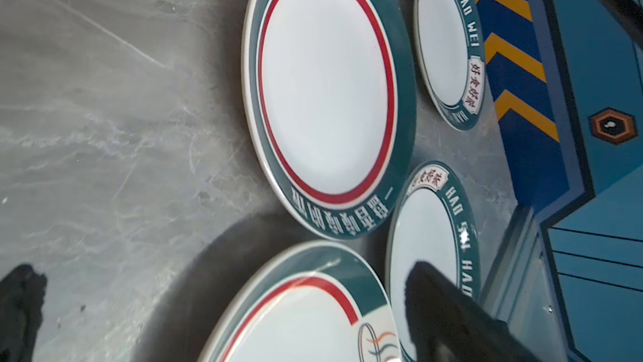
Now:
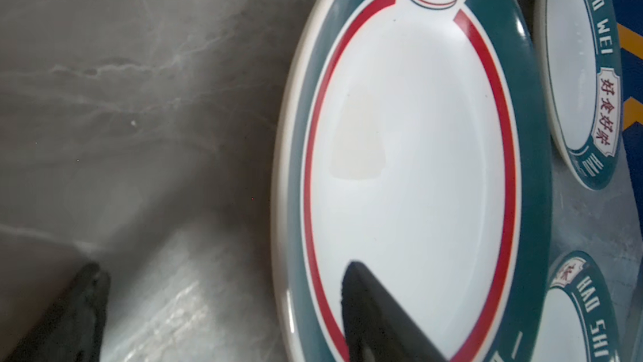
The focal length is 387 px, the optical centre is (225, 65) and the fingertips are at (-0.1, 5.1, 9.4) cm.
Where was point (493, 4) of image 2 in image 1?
out of view
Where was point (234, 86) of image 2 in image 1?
[222, 3]
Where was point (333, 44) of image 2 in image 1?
out of view
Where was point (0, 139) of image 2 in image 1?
out of view
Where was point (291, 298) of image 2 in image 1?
[253, 119]
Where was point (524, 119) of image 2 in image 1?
[399, 64]
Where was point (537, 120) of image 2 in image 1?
[406, 65]
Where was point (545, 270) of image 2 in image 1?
[409, 155]
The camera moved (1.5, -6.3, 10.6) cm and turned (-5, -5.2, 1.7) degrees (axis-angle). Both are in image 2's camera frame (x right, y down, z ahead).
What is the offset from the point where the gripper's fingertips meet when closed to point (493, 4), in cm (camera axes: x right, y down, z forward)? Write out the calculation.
Same point in image 1: out of view, so can't triangulate
Depth ≈ 20.3 cm
Right of the camera ≈ 14.1 cm
Down from the camera ≈ -3.0 cm
From the fingertips = (right, down, depth) - fingertips = (14.1, -3.0, 20.3) - (-0.1, 5.1, 9.4) = (14.2, -8.1, 10.9) cm
Would the fingertips close on that exact spot? no
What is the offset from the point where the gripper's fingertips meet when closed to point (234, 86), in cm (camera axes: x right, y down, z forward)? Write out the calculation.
Same point in image 1: (222, 3)
Lens distortion: small, but non-square pixels can throw off triangulation
Depth ≈ 12.8 cm
Right of the camera = (x - centre x) * depth / focal length = (234 - 225) * 12.8 / 387 = 0.3 cm
Down from the camera = (y - centre y) * depth / focal length = (86 - 65) * 12.8 / 387 = 0.7 cm
From the fingertips = (right, down, depth) - fingertips = (0.3, 0.7, 12.8) - (-0.1, 5.1, 9.4) = (0.4, -4.4, 3.4) cm
Would the fingertips close on that exact spot? no
